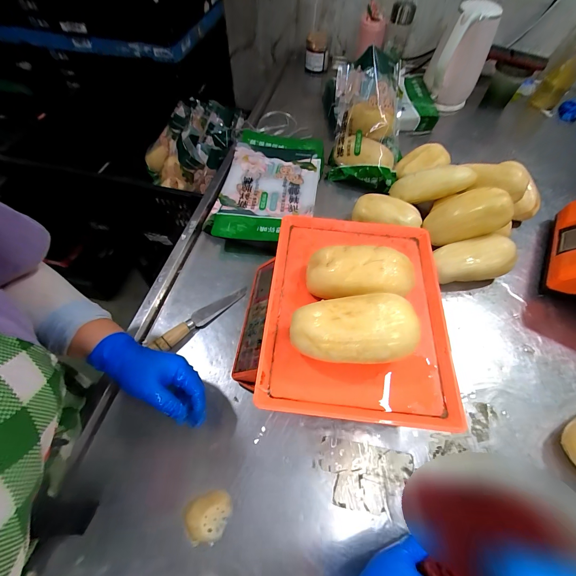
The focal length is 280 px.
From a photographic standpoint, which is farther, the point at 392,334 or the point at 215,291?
the point at 215,291

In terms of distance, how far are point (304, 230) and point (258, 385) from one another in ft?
0.85

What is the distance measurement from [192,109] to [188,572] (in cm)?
101.7

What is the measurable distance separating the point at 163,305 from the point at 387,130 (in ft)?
2.03

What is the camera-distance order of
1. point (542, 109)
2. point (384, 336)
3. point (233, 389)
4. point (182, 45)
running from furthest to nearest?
point (542, 109), point (182, 45), point (233, 389), point (384, 336)

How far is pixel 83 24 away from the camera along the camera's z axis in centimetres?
80.0

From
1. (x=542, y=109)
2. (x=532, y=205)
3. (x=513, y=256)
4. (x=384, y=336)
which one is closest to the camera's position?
(x=384, y=336)

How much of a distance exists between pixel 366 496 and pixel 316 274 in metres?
0.31

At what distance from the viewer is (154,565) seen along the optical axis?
34.4cm

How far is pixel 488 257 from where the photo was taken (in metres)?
0.52

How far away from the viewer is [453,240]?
0.56 m

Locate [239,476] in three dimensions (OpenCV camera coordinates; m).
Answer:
(-0.066, 0.259, 0.390)

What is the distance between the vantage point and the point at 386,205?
1.938ft

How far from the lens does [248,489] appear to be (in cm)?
38.4

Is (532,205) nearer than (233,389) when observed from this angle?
No

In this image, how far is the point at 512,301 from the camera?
0.55m

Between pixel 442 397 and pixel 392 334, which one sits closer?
pixel 392 334

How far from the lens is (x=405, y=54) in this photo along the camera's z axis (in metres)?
1.03

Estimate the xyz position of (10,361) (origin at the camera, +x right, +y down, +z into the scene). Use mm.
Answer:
(-198, 53, 203)

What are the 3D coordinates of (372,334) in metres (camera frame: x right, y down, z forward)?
(0.088, 0.048, 0.297)

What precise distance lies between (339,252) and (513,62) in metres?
1.04

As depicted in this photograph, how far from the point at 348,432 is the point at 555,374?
0.37 metres

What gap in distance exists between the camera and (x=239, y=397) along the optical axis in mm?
443
